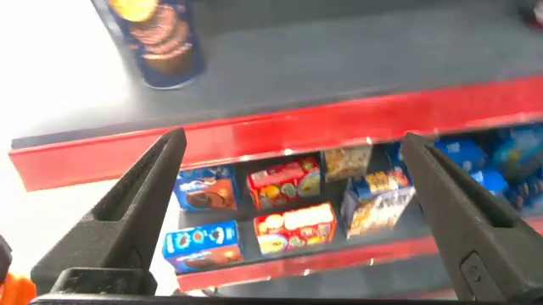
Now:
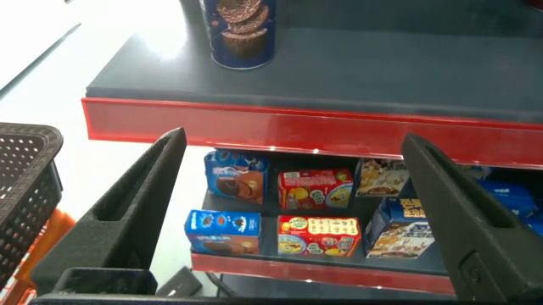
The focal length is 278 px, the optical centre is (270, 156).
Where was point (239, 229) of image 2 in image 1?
[217, 241]
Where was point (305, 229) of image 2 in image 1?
[282, 225]
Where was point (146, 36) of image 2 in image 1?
[69, 70]
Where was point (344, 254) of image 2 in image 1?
[326, 240]
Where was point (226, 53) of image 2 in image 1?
[155, 75]
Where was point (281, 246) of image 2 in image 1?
[263, 247]
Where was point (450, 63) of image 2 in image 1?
[376, 42]
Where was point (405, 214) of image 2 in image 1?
[372, 189]
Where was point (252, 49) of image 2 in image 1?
[180, 66]
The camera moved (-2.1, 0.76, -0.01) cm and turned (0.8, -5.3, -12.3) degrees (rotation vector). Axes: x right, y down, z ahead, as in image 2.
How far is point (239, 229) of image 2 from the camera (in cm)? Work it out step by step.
Same point in image 1: (217, 241)
Lens distortion: small
With the camera's turn undone = (217, 241) rotated by (-0.8, 5.3, 12.3) degrees = (226, 233)
Parallax in x = 226 − 239 = -13 px
Pixels from centre = 226 − 270 = -44 px
Depth = (focal length × move right − pixels from centre × move ahead) / parallax = (278 × (-2.1) − (-44) × (-0.01)) / (-13) = (-583.8 − 0.44) / (-13) = -584.24 / (-13) = 44.9 cm
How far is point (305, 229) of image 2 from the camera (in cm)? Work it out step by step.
Same point in image 1: (282, 225)
Lens distortion: small
With the camera's turn undone = (282, 225) rotated by (-0.8, 5.3, 12.3) degrees = (292, 233)
Parallax in x = 292 − 305 = -13 px
Pixels from centre = 292 − 270 = 22 px
Depth = (focal length × move right − pixels from centre × move ahead) / parallax = (278 × (-2.1) − 22 × (-0.01)) / (-13) = (-583.8 − (-0.22)) / (-13) = -583.58 / (-13) = 44.9 cm
